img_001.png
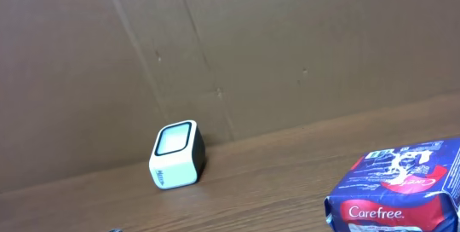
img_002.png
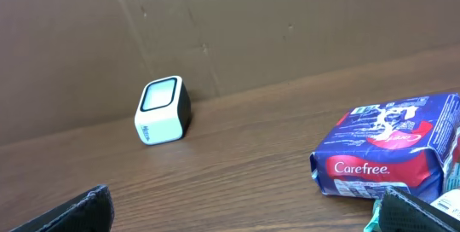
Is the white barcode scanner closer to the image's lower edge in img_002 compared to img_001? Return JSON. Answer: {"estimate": "no"}
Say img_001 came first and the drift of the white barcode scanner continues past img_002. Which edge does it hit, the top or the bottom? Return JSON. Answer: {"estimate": "the top"}
